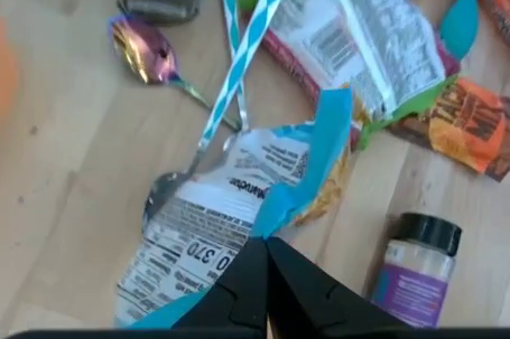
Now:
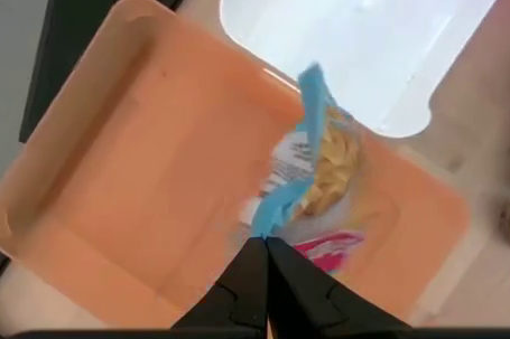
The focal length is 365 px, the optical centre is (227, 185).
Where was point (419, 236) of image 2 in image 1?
[42, 89]
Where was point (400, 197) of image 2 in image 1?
[11, 48]
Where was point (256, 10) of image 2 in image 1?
out of view
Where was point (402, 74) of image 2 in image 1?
out of view
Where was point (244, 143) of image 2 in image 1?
out of view
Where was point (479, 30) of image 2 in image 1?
out of view
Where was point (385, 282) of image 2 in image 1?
[12, 146]
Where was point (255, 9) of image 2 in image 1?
out of view
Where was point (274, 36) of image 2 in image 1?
out of view
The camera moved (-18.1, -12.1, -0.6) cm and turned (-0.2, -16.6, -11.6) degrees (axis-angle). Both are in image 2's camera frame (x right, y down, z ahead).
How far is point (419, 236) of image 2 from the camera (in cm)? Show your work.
Match in image 1: (42, 89)
Lens distortion: small
Without the rotation = (42, 89) rotated by (0.2, 16.6, 11.6) degrees = (180, 74)
Shift in x = 180 - 419 = -239 px
Pixels from centre = 180 - 227 = -47 px
Depth = (focal length * move right - pixels from centre * move ahead) / shift = (365 * (-18.1) - (-47) * (-0.6)) / (-239) = (-6606.5 - 28.2) / (-239) = -6634.7 / (-239) = 27.8 cm
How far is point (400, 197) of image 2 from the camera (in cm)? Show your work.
Match in image 1: (11, 48)
Lens distortion: small
Without the rotation = (11, 48) rotated by (0.2, 16.6, 11.6) degrees = (162, 34)
Shift in x = 162 - 400 = -238 px
Pixels from centre = 162 - 227 = -65 px
Depth = (focal length * move right - pixels from centre * move ahead) / shift = (365 * (-18.1) - (-65) * (-0.6)) / (-238) = (-6606.5 - 39) / (-238) = -6645.5 / (-238) = 27.9 cm
